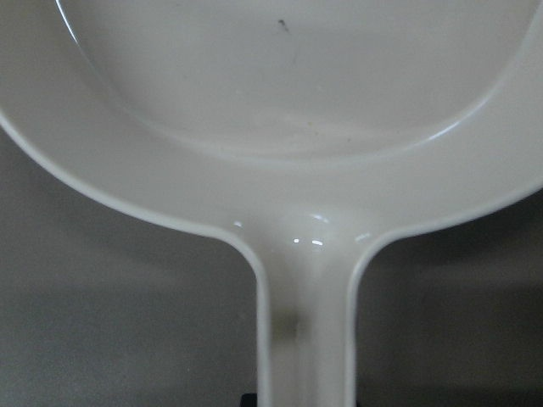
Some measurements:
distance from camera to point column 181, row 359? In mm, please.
192 millimeters
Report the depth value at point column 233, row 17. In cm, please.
16 centimeters
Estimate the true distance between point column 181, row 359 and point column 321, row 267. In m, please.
0.09 meters
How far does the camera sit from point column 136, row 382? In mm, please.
193 millimeters
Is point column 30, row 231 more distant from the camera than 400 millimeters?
no
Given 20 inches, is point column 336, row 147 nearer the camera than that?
yes
